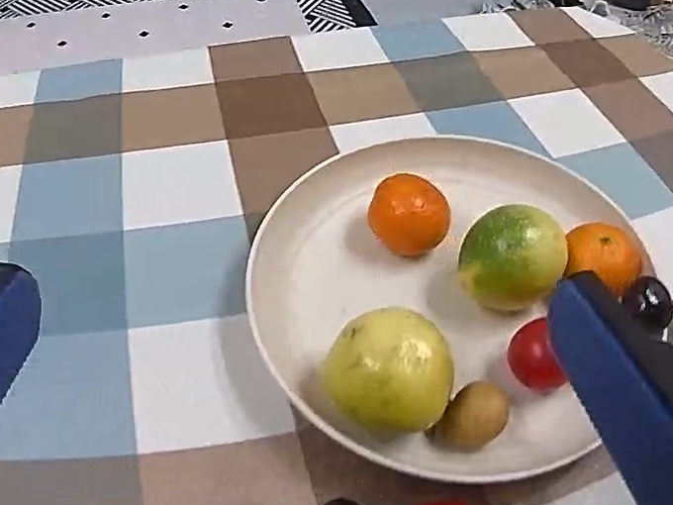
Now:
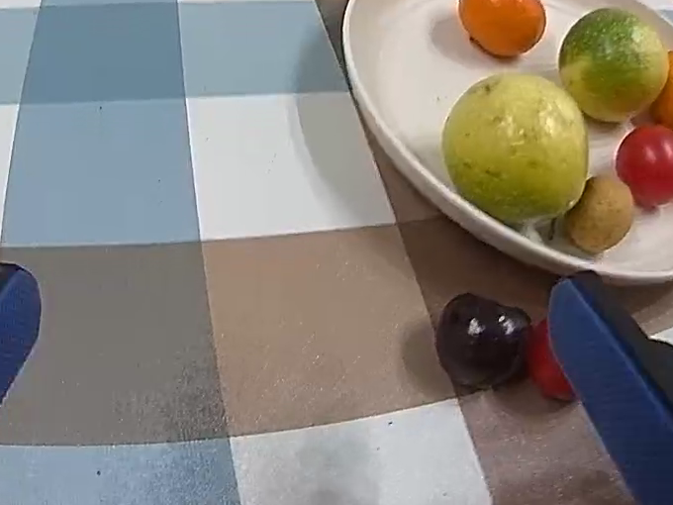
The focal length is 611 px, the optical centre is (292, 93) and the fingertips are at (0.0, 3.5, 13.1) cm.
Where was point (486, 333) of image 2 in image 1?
out of view
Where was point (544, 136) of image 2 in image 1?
[396, 378]
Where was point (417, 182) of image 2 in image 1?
[300, 409]
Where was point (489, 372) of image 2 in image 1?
out of view
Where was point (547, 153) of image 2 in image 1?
[399, 394]
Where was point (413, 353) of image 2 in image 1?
out of view
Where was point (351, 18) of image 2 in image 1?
[258, 250]
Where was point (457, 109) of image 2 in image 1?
[332, 350]
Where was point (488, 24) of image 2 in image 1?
[394, 231]
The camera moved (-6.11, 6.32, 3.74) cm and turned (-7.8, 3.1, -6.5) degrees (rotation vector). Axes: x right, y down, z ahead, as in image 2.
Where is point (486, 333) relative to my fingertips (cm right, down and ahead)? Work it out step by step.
In image 1: out of view, so can't triangulate
Estimated depth ≈ 15.3 cm
Right of the camera ≈ 5.3 cm
Down from the camera ≈ 6.6 cm
Offset = (right, down, depth) − fingertips = (5.3, 6.6, 15.3) − (0.0, 3.5, 13.1) = (5.3, 3.1, 2.2) cm
Between the fingers? no
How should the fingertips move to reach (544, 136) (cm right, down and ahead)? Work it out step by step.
In image 1: (396, 378)
Lens distortion: large, but it mostly cancels out here
Corrected for the turn = (396, 378) rotated by (7.8, -3.1, 6.5) degrees = (331, 288)
Parallax in x = 331 − 544 = -213 px
Pixels from centre = 331 − 292 = 39 px
Depth = (focal length × move right − pixels from centre × move ahead) / parallax = (611 × (-6.11) − 39 × 3.74) / (-213) = (-3733.21 − 145.86) / (-213) = -3879.07 / (-213) = 18.2 cm
Right of the camera ≈ 8.0 cm
Down from the camera ≈ 1.3 cm
Offset = (right, down, depth) − fingertips = (8.0, 1.3, 18.2) − (0.0, 3.5, 13.1) = (8.0, -2.2, 5.1) cm
Between the fingers? no
